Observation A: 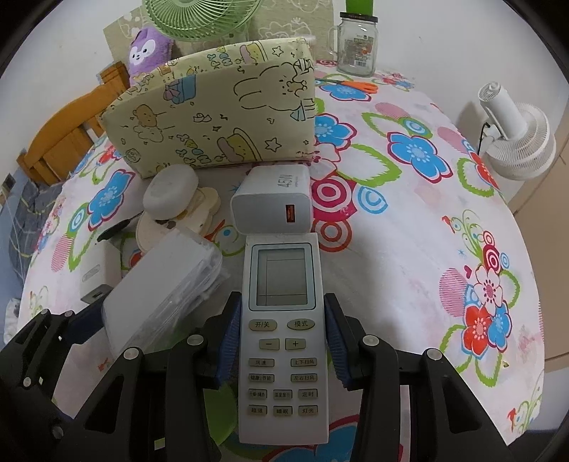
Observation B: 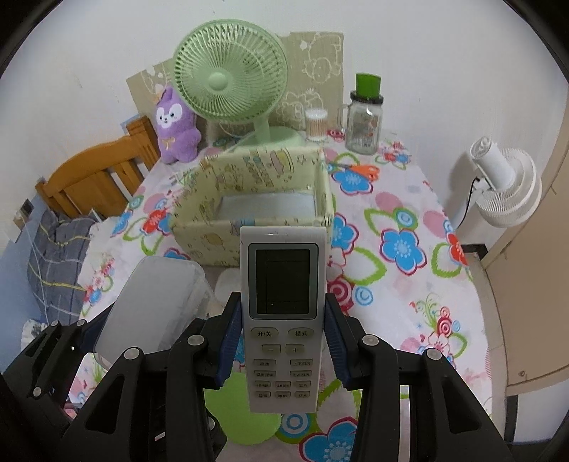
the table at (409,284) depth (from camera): 0.267 m
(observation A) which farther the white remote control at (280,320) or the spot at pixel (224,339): The white remote control at (280,320)
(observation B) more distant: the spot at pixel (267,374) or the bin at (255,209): The bin at (255,209)
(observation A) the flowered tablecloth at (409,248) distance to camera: 0.143 m
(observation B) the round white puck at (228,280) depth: 0.274 m
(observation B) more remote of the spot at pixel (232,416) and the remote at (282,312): The spot at pixel (232,416)
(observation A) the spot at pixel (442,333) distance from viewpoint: 0.110 m
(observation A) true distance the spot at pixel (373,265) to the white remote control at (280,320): 0.076 m
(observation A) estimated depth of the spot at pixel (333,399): 0.102 m
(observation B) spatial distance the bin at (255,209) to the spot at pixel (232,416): 0.311 m
